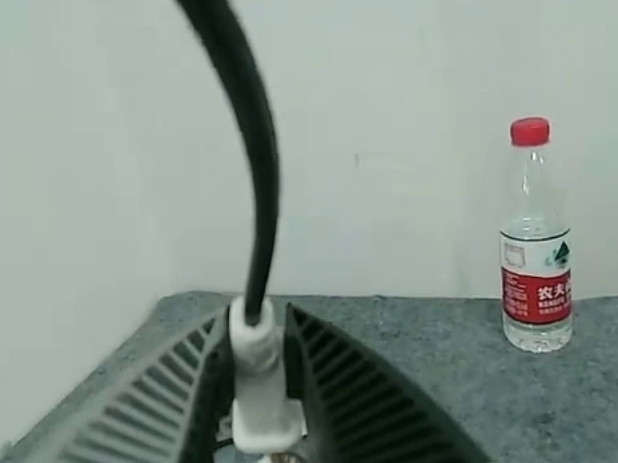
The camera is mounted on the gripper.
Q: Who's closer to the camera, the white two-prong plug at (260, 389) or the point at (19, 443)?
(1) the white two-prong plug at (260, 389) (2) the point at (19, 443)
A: (1)
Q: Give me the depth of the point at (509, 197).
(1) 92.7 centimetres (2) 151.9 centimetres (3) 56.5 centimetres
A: (3)
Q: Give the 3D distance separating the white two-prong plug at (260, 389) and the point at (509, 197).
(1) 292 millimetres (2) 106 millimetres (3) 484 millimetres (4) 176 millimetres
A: (3)
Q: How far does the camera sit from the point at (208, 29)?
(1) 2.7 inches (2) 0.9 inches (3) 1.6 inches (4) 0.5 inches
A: (1)
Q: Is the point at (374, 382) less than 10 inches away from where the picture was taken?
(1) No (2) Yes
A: (2)
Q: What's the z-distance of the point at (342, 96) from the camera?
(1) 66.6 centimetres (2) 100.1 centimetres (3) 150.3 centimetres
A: (1)
